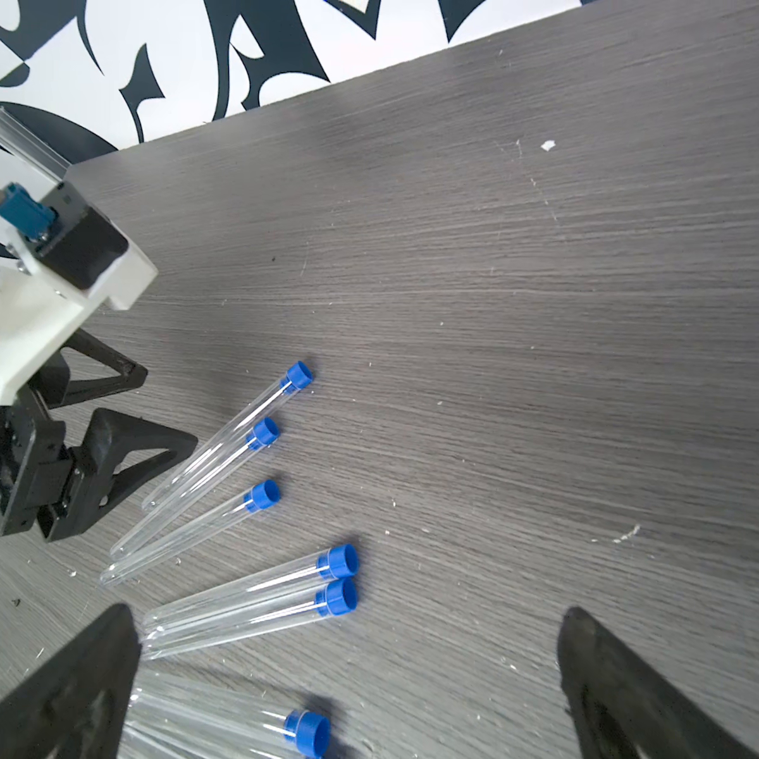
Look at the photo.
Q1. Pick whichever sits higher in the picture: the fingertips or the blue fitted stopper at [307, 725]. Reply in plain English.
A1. In the picture, the fingertips appear higher than the blue fitted stopper at [307, 725].

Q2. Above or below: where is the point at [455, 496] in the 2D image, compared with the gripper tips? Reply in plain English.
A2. The point at [455, 496] appears above the gripper tips in the 2D image.

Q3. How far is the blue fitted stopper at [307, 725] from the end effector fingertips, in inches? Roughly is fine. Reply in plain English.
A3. The distance separating the blue fitted stopper at [307, 725] from the fingertips is 6 inches.

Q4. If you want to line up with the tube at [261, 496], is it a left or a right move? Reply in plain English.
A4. To grasp the tube at [261, 496], the jaws have to slide left.

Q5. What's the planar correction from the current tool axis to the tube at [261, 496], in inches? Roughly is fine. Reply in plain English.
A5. The sideways and vertical offset from the gripper's axis to the tube at [261, 496] is 3 inches left and 4 inches down.

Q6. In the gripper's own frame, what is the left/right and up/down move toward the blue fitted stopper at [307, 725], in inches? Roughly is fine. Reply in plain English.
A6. In the end effector's frame, pointing the fingers straight at the blue fitted stopper at [307, 725] calls for a shift of 1 inch to the left and 6 inches down.

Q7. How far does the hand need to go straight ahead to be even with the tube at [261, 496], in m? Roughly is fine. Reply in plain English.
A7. Moving straight along its axis, the tool tip reaches the level of the tube at [261, 496] after 0.15 meters.

